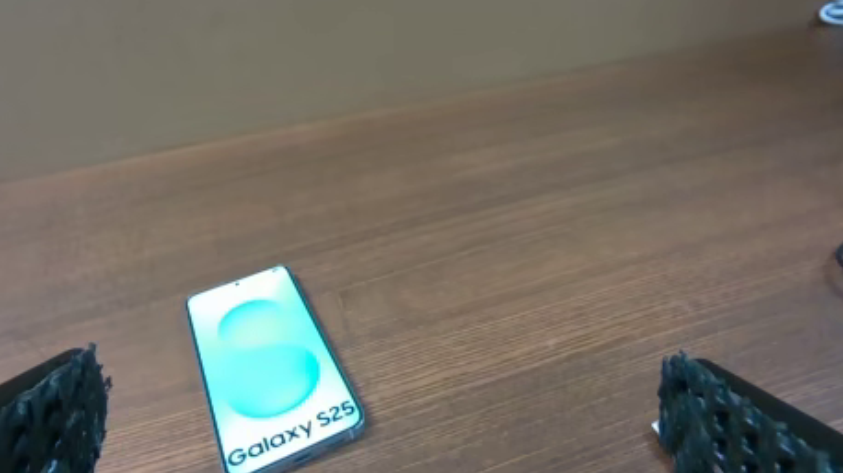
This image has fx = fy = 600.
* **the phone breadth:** 69 mm
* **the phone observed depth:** 300 mm
